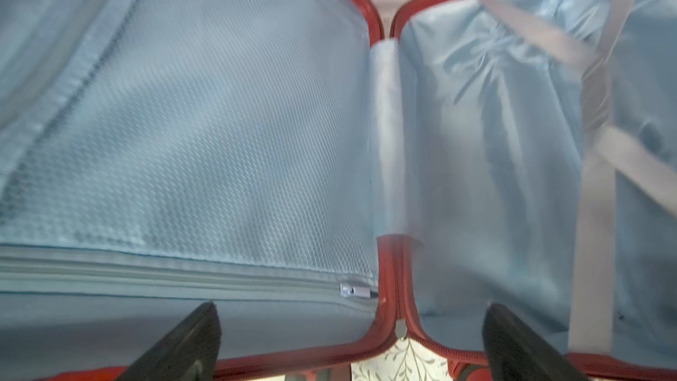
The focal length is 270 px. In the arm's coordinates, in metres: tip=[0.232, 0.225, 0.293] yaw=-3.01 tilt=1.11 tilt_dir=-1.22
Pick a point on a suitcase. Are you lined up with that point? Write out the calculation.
Suitcase: at (257, 159)
Going straight down, the gripper lands at: (431, 347)
Error right in the picture ≈ -0.076 m
Error up in the picture ≈ 0.096 m
Picture right, in the arm's axes = (cos(yaw), sin(yaw)) = (cos(-3.01), sin(-3.01)) = (-0.991, -0.131)
Picture up, in the arm's axes = (-sin(yaw), cos(yaw)) = (0.131, -0.991)
Move = error right · picture right + error up · picture up = -0.076 · (-0.991, -0.131) + 0.096 · (0.131, -0.991) = (0.088, -0.085) m
New position = tip + move = (0.232, 0.225) + (0.088, -0.085) = (0.320, 0.140) m
Distance to move = √(0.088² + (-0.085)²) = 0.122 m
Lined up (within 0.02 m)? 0.122 ≥ 0.02, so no
